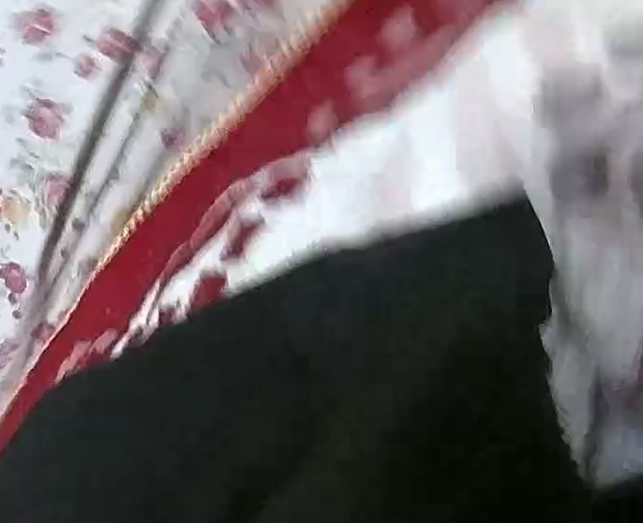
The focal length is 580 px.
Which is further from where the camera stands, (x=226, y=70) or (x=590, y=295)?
(x=226, y=70)

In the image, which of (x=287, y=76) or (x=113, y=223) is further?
(x=113, y=223)

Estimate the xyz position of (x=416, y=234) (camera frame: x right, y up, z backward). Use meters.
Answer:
(0.026, 0.008, -0.159)

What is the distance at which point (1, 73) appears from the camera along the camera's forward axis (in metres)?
0.32

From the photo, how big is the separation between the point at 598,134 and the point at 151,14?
25.5cm

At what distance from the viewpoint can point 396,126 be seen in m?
0.21

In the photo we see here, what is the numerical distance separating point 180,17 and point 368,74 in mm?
129

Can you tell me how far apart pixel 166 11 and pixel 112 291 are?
0.556ft

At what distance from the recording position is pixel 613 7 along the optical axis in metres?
0.17

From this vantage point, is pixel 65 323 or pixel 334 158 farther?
pixel 65 323

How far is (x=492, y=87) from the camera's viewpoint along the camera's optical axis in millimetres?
183

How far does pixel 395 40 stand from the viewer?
0.25 metres

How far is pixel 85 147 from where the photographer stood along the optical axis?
33.3cm

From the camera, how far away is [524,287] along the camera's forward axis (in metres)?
0.13

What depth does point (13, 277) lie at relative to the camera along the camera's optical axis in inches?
14.35

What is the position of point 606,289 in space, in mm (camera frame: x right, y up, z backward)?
(65, -2, -122)

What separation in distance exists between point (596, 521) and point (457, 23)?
0.634 ft

